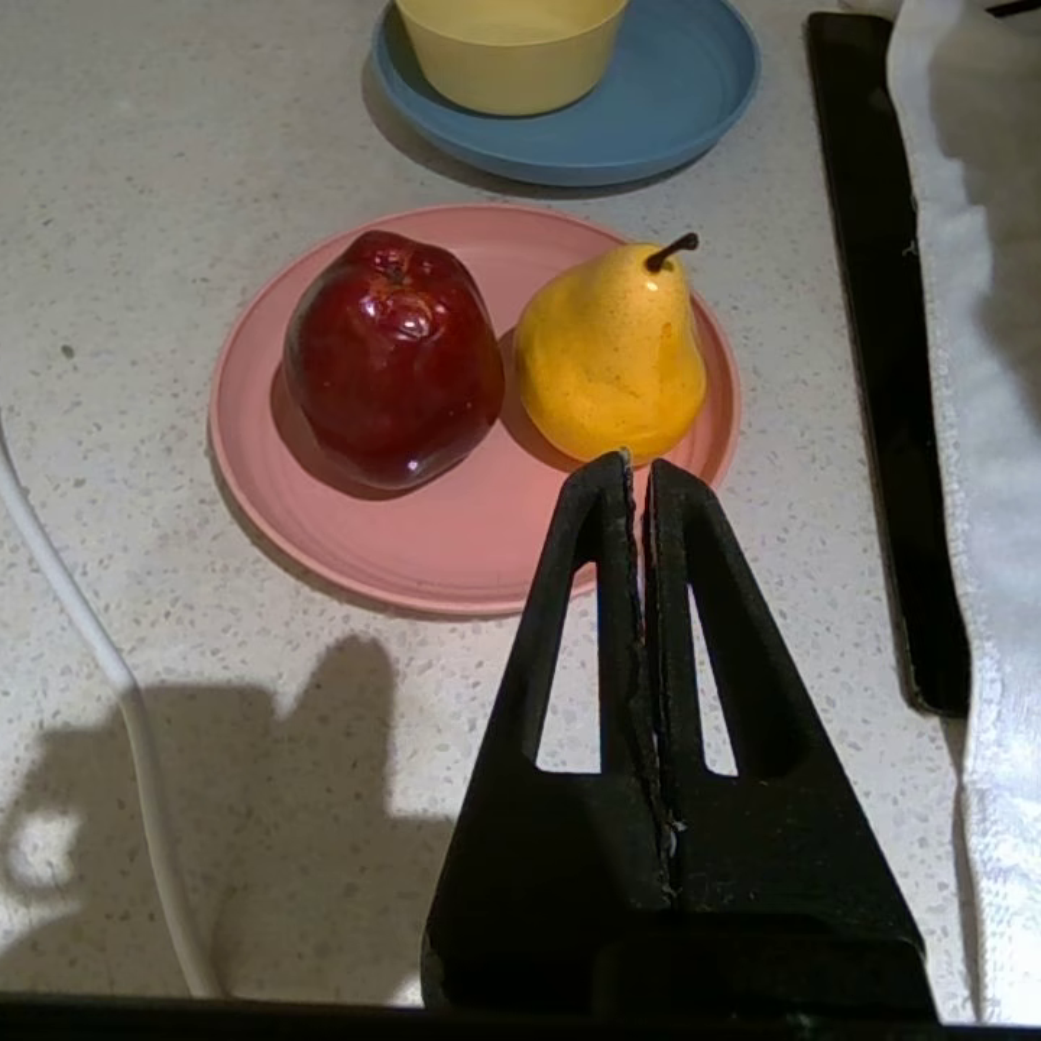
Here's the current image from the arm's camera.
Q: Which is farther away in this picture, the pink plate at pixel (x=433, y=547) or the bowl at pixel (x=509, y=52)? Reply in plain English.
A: I think the bowl.
